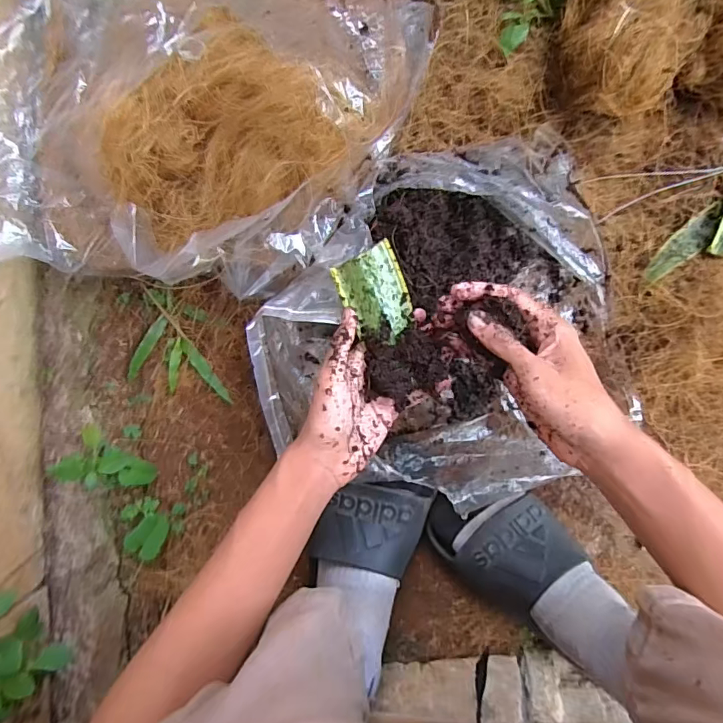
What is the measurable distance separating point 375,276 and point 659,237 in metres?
0.296

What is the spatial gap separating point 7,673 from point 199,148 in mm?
484

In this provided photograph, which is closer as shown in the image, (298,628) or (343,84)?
(298,628)

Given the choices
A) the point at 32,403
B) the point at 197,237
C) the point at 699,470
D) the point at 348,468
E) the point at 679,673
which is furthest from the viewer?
the point at 699,470

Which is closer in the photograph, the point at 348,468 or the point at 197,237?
the point at 197,237

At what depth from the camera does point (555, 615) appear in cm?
44.1

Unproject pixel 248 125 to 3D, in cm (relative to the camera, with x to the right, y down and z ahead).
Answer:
(-8.9, -18.3, 36.3)

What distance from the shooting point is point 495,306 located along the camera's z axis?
382mm

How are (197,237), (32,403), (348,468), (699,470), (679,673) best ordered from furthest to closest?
(699,470) > (32,403) > (348,468) > (197,237) > (679,673)

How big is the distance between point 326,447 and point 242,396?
0.586 ft

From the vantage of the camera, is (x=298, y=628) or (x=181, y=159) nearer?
(x=298, y=628)

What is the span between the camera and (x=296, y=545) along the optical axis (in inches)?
14.97

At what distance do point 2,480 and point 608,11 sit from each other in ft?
2.297

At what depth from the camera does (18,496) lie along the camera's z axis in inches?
17.99

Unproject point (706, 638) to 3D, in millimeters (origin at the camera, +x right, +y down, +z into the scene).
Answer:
(194, 156, 274)

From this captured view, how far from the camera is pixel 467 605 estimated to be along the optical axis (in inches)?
21.12

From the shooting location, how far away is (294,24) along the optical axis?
1.337ft

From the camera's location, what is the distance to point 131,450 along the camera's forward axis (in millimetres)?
531

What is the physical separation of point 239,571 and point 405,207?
1.153 ft

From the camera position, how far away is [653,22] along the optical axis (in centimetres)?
41.5

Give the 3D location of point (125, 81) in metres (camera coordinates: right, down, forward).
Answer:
(-0.192, -0.227, 0.376)

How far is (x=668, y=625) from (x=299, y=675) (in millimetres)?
229

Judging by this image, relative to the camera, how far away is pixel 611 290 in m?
0.483
